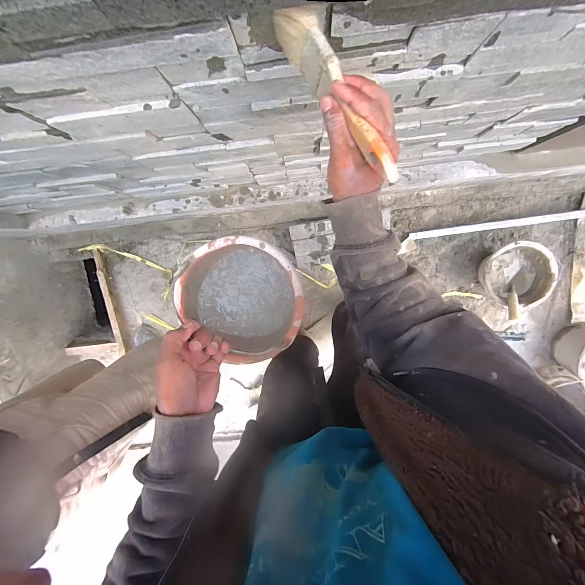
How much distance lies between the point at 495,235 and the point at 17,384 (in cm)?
193.6

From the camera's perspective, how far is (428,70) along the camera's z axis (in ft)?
1.202

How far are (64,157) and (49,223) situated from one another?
1.800 feet

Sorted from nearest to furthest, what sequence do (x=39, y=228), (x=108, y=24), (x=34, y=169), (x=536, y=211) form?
(x=108, y=24) → (x=34, y=169) → (x=39, y=228) → (x=536, y=211)

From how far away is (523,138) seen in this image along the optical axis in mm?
705

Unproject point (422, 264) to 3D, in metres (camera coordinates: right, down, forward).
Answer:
(0.551, -0.123, 1.158)

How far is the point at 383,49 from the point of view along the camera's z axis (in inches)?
12.73

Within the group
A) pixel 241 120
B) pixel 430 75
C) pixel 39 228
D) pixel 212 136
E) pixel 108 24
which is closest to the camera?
pixel 108 24

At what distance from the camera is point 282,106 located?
1.370 ft

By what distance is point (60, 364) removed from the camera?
1.242 m

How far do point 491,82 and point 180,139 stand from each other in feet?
1.756

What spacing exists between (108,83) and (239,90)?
0.157 meters

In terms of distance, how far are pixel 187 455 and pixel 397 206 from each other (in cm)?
107.1

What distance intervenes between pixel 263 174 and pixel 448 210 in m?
0.759

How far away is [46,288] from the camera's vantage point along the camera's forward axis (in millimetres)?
1194

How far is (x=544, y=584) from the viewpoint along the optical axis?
0.436 feet

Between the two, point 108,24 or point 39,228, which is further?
point 39,228

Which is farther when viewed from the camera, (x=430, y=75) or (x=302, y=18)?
(x=430, y=75)

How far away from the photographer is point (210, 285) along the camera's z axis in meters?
0.584

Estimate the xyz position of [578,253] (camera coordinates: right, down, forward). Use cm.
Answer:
(116.2, -16.0, 108.9)

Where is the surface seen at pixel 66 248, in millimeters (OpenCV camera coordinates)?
(-929, -188, 1193)

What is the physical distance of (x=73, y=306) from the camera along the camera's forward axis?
1.291 meters
